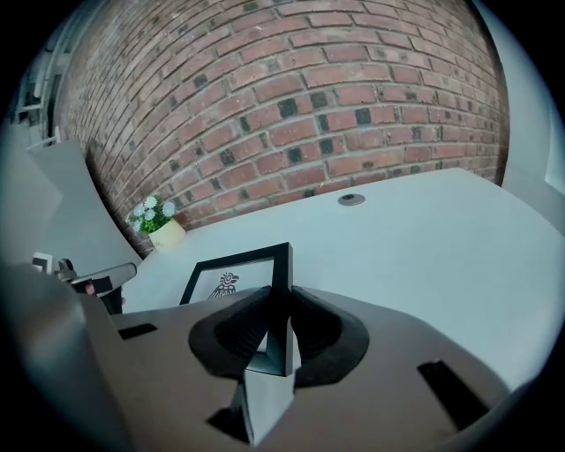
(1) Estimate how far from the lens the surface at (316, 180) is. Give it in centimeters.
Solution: 34.6 centimeters
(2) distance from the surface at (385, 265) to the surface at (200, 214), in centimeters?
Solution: 51.9 centimeters
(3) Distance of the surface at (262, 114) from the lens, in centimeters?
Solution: 26.4 centimeters
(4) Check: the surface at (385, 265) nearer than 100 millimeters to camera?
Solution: No
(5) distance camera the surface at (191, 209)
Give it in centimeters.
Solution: 42.4 centimeters
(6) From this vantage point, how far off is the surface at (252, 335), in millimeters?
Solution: 78 millimeters
